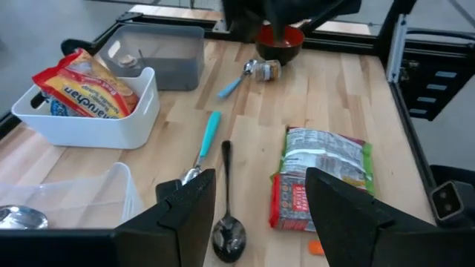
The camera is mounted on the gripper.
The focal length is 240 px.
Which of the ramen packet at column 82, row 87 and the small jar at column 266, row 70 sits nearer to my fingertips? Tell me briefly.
That would be the ramen packet.
